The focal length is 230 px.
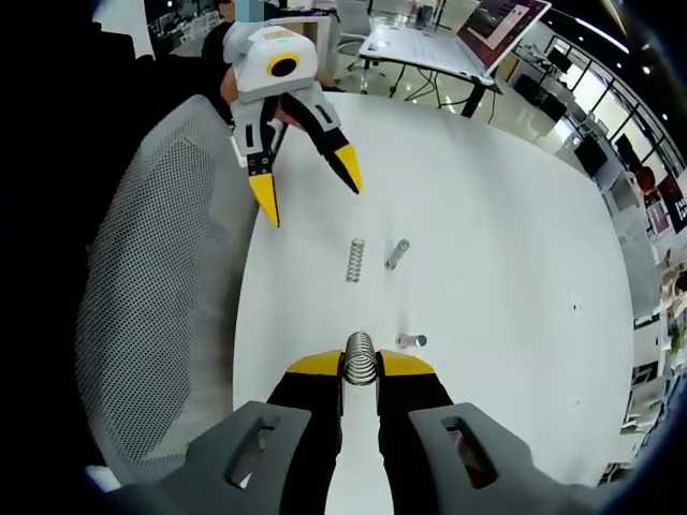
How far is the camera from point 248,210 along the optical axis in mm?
296

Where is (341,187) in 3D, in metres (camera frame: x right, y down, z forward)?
(-0.015, -0.098, 0.323)

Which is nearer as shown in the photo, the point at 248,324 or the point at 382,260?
the point at 248,324

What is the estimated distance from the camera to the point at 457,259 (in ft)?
0.965

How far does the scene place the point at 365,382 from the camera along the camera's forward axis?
3.84 inches

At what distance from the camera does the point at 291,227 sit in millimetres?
289

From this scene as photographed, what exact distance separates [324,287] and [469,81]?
0.452 m

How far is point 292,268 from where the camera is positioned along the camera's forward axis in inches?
10.55

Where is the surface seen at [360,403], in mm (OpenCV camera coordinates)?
(9, 166, 212)

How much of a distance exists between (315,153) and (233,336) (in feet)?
1.000

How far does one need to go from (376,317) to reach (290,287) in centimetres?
10.6

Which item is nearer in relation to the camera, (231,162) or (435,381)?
(435,381)

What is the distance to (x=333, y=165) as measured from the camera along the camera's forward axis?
0.217m

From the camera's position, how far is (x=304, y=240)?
0.284m

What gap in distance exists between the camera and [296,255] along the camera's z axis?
275 millimetres

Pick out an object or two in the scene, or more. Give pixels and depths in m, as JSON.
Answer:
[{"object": "small coiled steel spring", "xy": [361, 352], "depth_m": 0.112}]

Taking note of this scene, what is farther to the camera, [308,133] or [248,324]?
[248,324]

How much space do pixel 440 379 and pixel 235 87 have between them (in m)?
0.387
